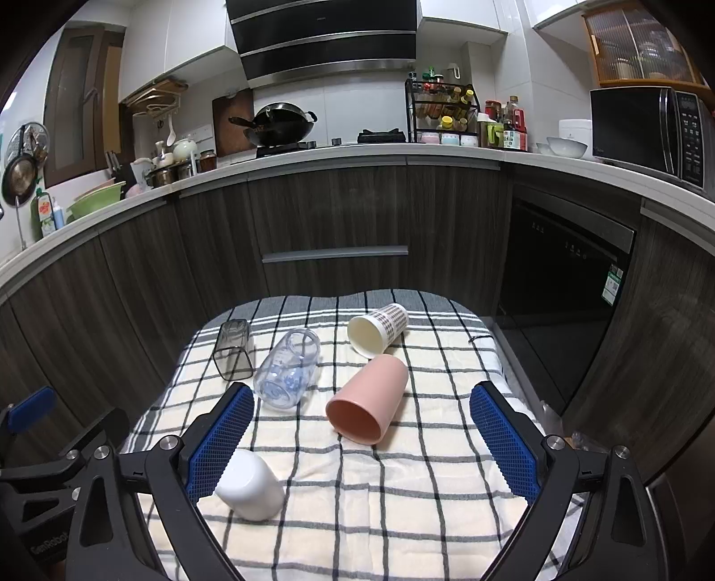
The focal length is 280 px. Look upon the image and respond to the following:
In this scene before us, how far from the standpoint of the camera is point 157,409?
1.123 feet

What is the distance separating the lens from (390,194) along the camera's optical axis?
932mm

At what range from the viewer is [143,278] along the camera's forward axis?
2.601ft

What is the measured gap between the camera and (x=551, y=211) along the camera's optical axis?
631 mm

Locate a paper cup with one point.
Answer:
[378, 328]

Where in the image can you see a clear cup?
[288,373]

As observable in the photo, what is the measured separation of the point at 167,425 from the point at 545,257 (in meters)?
1.004

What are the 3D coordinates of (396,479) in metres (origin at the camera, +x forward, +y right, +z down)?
(0.261, 0.039, 0.190)

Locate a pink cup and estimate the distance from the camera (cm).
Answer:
(368,402), 28.2 cm

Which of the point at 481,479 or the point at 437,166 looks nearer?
the point at 481,479

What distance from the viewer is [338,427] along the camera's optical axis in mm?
317

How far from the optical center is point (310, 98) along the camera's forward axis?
1175 mm

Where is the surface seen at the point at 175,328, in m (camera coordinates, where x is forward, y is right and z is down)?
(0.994, -0.801, 0.090)

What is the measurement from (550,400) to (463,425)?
1.946 feet

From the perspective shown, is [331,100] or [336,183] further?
[331,100]

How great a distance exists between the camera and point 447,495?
0.235 m

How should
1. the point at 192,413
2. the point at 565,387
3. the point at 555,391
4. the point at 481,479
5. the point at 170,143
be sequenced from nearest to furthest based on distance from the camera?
the point at 481,479 < the point at 192,413 < the point at 565,387 < the point at 555,391 < the point at 170,143

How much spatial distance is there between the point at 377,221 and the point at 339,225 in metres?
0.145

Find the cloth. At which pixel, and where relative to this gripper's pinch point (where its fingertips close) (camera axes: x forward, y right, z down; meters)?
(402, 491), offset (0.118, 0.044, 0.162)

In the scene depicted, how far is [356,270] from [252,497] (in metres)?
0.956

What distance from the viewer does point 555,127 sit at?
0.717m

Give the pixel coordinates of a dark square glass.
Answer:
(233, 349)
